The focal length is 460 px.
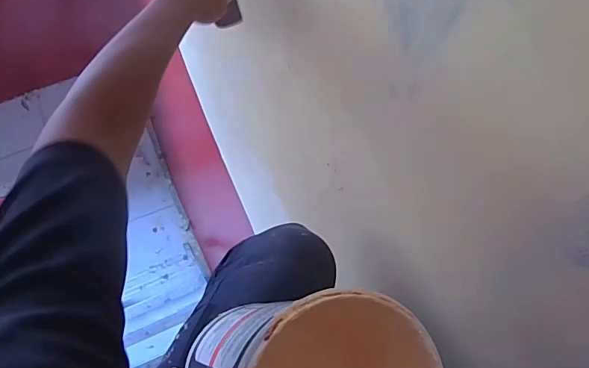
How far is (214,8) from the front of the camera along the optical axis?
0.540 metres

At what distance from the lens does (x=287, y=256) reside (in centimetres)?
52.0

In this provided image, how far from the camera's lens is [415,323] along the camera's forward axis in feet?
1.132

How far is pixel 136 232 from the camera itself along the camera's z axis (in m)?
2.387

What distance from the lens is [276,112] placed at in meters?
0.778

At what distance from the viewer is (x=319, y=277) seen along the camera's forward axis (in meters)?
0.557

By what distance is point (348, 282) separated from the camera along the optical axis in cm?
75.3

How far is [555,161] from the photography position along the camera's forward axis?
1.013ft

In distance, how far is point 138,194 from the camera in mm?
2443
